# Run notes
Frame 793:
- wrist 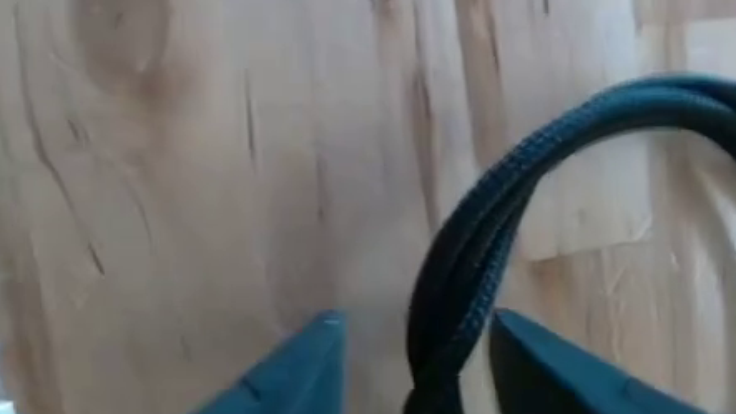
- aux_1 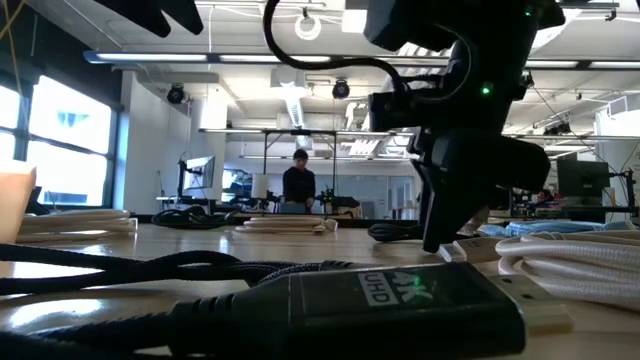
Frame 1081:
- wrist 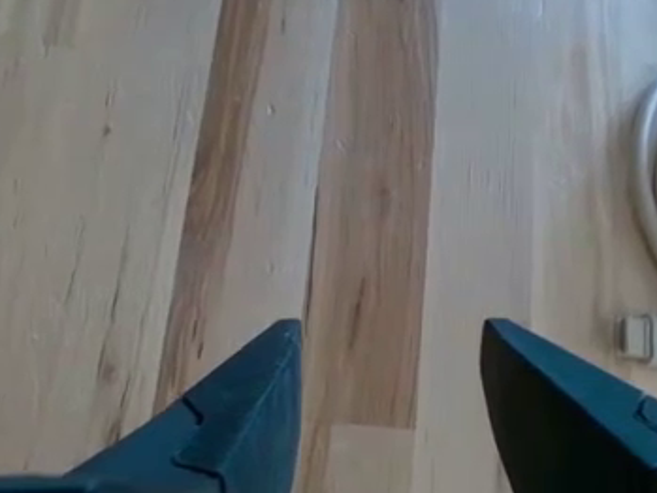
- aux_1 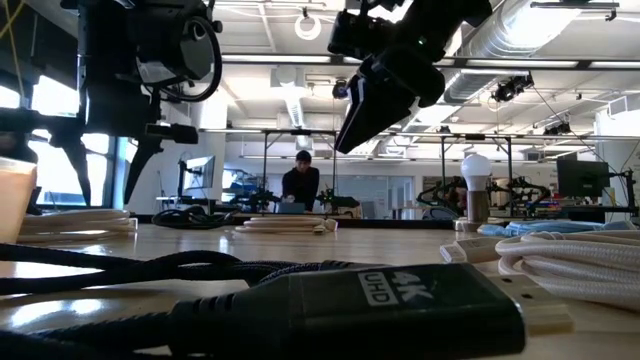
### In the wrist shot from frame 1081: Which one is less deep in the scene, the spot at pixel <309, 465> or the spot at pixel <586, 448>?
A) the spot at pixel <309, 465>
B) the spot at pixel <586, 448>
B)

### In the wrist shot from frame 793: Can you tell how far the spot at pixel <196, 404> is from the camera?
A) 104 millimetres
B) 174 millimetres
A)

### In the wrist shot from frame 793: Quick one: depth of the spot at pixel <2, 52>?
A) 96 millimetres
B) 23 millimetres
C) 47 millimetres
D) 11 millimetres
A)

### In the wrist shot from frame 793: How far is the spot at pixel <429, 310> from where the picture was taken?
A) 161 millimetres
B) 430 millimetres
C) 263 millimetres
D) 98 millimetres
D)

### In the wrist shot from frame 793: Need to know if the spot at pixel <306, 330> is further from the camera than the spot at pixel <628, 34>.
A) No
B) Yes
A)

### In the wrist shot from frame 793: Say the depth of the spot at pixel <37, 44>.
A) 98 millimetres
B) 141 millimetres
A)

